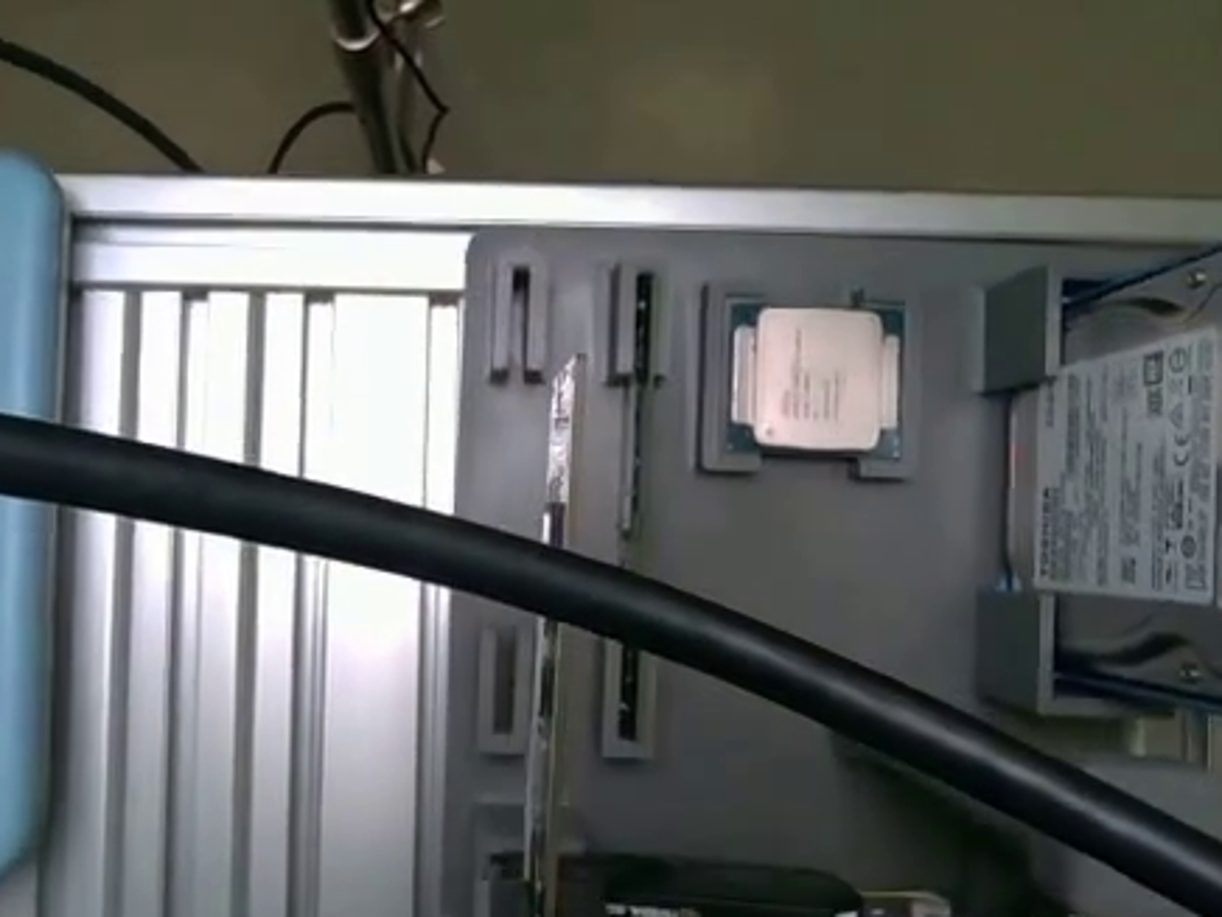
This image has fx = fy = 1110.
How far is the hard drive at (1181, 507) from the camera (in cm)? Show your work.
Real span ≈ 10.4 cm
Endpoints: (1181, 259), (1181, 702)
Span in the image = 702 - 259 = 443 px
Distance from the camera = focal length × real span / span in the image = 1110 × 10.4 / 443 = 26.1 cm
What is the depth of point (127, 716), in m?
0.346
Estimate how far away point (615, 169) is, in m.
1.231
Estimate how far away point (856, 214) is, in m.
0.349
